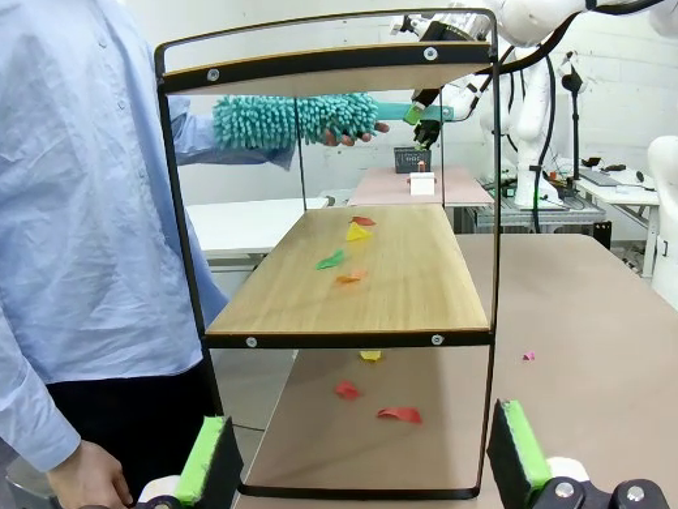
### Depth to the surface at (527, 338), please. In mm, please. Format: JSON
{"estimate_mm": 593}

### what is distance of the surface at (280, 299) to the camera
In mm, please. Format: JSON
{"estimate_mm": 370}

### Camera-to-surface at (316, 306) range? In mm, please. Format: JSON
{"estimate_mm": 351}

